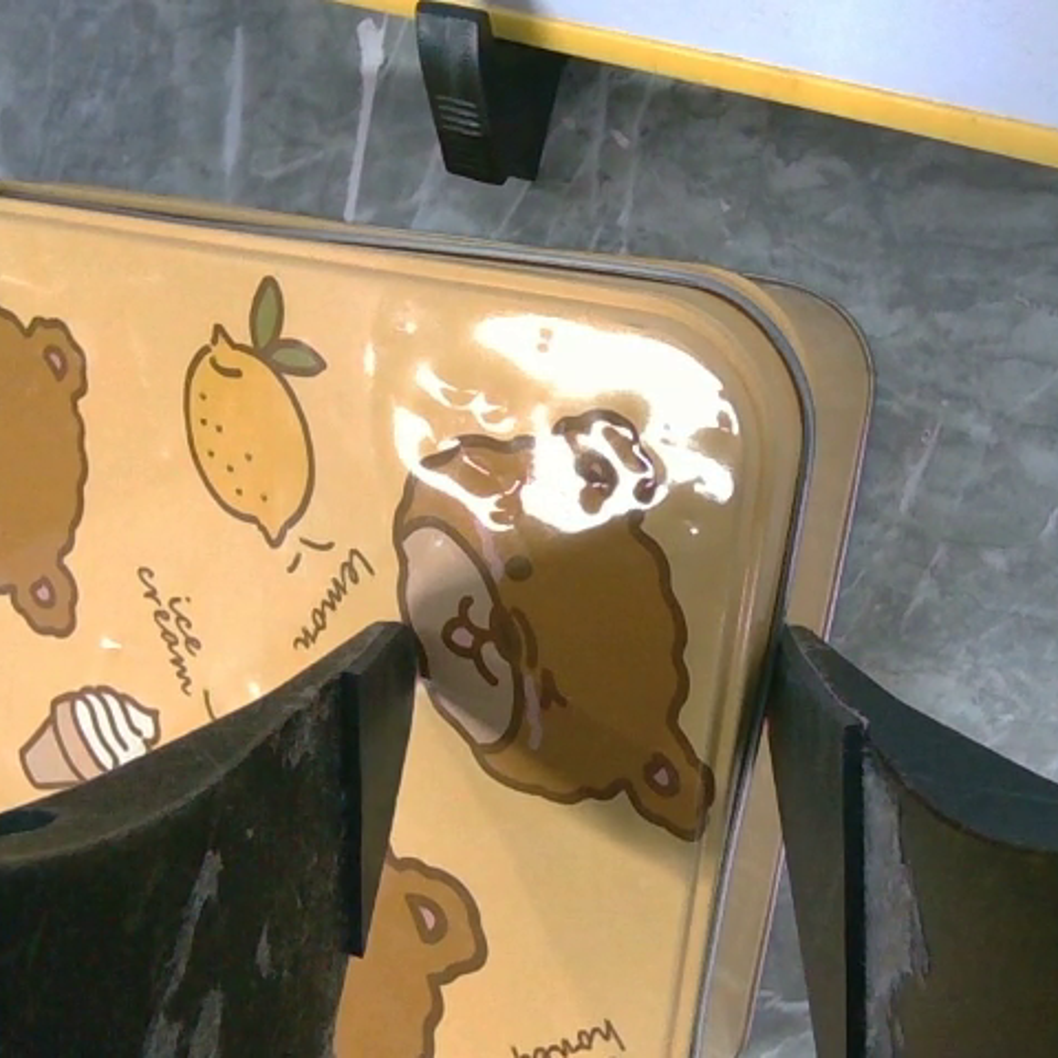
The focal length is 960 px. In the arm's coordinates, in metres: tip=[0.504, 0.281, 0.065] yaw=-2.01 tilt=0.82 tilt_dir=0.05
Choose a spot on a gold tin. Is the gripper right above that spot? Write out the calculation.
Gold tin: pixel (270, 430)
Going straight down, the gripper lands at: (590, 644)
Offset right in the picture: about -0.051 m
Offset up in the picture: about 0.033 m
Picture right, in the arm's axes = (cos(yaw), sin(yaw)) = (cos(-2.01), sin(-2.01)) = (-0.425, -0.905)
Picture up, in the arm's axes = (-sin(yaw), cos(yaw)) = (0.905, -0.425)
Move = offset right * picture right + offset up * picture up = -0.051 * (-0.425, -0.905) + 0.033 * (0.905, -0.425) = (0.052, 0.032) m
New position = tip + move = (0.504, 0.281) + (0.052, 0.032) = (0.556, 0.313) m
Length of the move = sqrt(0.052^2 + 0.032^2) = 0.061 m
Lined up (within 0.02 m)? 0.061 >= 0.02, so no
